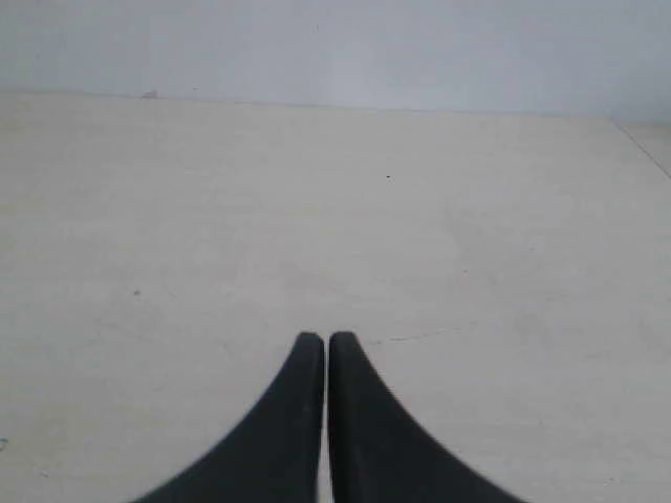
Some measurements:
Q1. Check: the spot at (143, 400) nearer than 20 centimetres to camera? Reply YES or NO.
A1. NO

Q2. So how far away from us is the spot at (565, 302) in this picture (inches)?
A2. The camera is separated from the spot at (565, 302) by 15.3 inches.

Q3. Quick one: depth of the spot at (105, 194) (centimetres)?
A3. The spot at (105, 194) sits 48.0 centimetres from the camera.

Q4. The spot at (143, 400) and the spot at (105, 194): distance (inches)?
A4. Measured point to point, the spot at (143, 400) and the spot at (105, 194) are 9.6 inches apart.

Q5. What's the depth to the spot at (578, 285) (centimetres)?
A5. The distance between the lens and the spot at (578, 285) is 40.6 centimetres.

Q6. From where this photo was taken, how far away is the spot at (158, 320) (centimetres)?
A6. Along the camera's viewing axis, the spot at (158, 320) is 35.4 centimetres out.

